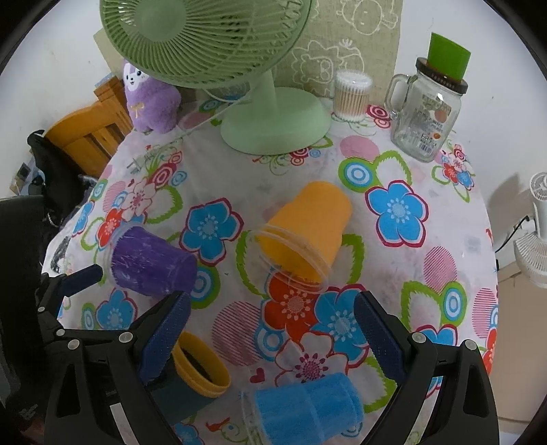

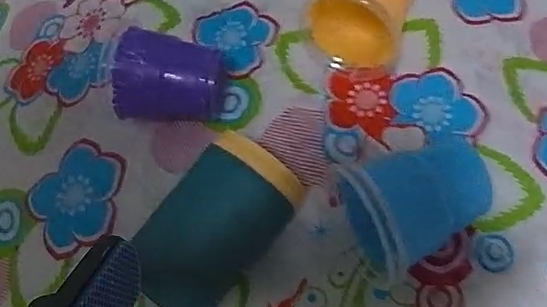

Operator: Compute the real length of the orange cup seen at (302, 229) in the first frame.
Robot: around 9.4 centimetres
